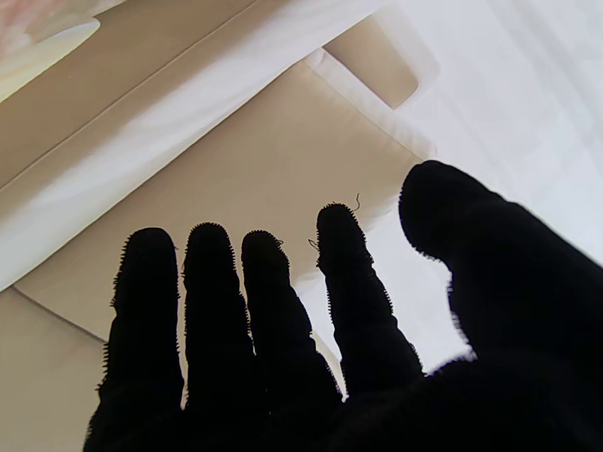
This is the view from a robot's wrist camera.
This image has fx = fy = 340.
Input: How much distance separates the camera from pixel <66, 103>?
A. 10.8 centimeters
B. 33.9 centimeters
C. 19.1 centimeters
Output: B
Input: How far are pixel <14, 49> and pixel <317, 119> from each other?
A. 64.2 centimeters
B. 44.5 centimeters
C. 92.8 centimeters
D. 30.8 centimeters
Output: D
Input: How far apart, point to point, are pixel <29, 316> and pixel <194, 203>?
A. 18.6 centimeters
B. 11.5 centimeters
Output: A
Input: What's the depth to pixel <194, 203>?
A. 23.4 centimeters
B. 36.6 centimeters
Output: B
